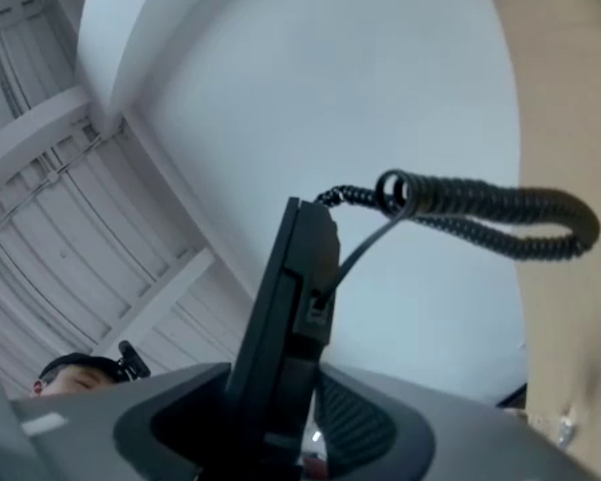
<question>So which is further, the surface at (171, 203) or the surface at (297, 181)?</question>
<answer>surface at (171, 203)</answer>
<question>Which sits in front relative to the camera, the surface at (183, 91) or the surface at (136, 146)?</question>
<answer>surface at (183, 91)</answer>
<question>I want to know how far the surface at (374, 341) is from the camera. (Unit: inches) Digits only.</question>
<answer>59.8</answer>
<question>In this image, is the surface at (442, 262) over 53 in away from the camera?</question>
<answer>No</answer>
